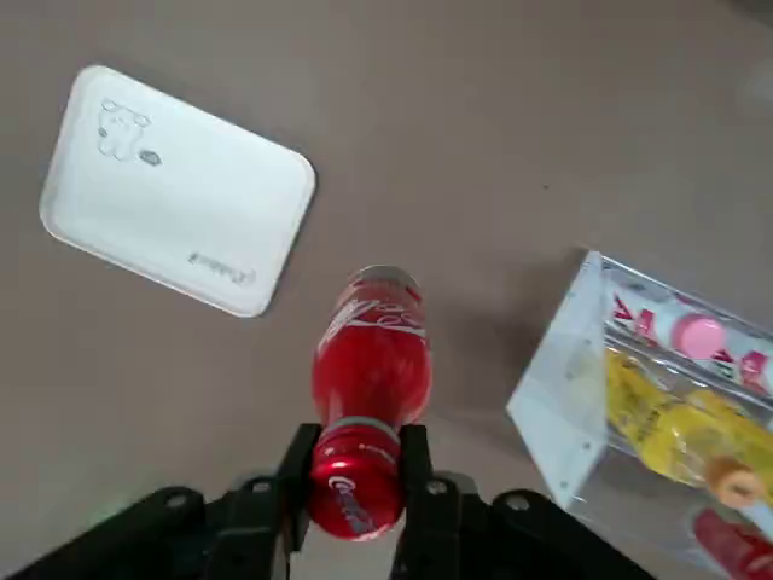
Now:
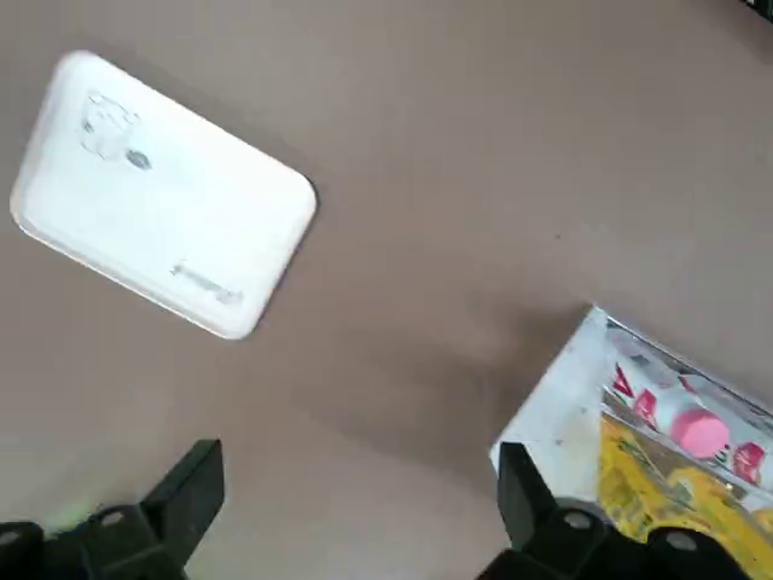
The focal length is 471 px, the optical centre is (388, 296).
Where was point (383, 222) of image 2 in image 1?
[379, 191]
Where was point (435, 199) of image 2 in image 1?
[425, 164]
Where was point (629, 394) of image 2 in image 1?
[629, 318]
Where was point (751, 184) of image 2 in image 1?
[724, 115]
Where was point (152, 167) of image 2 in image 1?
[163, 163]
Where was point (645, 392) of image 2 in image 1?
[643, 311]
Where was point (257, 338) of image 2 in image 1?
[272, 314]
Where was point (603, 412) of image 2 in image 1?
[606, 341]
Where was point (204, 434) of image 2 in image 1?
[231, 415]
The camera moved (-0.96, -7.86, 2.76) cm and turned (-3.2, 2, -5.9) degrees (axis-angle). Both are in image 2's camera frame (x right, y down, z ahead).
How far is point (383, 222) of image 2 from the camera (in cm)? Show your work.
Match in image 1: (379, 191)
Lens distortion: small
Without the rotation = (379, 191) rotated by (3.2, -2, 5.9) degrees = (375, 162)
Shift in y = 162 - 222 = -60 px
Pixels from centre = 162 - 296 = -134 px
Depth = (focal length * move down - pixels from centre * move ahead) / shift = (471 * (-7.86) - (-134) * 2.76) / (-60) = (-3702.06 - (-369.84)) / (-60) = -3332.22 / (-60) = 55.5 cm
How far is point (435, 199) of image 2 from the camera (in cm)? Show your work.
Match in image 1: (425, 164)
Lens distortion: small
Without the rotation = (425, 164) rotated by (3.2, -2, 5.9) degrees = (424, 139)
Shift in y = 139 - 199 = -60 px
Pixels from centre = 139 - 296 = -157 px
Depth = (focal length * move down - pixels from centre * move ahead) / shift = (471 * (-7.86) - (-157) * 2.76) / (-60) = (-3702.06 - (-433.32)) / (-60) = -3268.74 / (-60) = 54.5 cm
